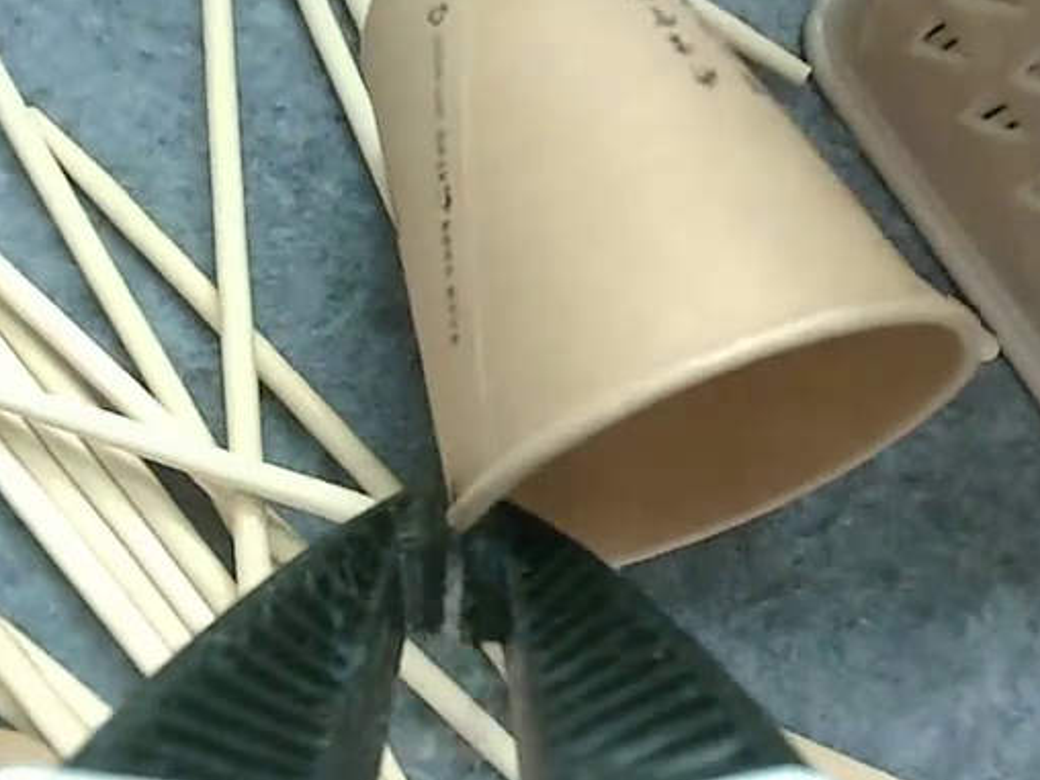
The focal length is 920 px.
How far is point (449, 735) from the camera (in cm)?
16.5
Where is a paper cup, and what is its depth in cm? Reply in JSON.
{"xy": [674, 328], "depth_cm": 9.7}
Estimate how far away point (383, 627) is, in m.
0.100
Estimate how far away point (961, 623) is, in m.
0.170
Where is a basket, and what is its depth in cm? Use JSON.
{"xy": [977, 50], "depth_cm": 14.7}
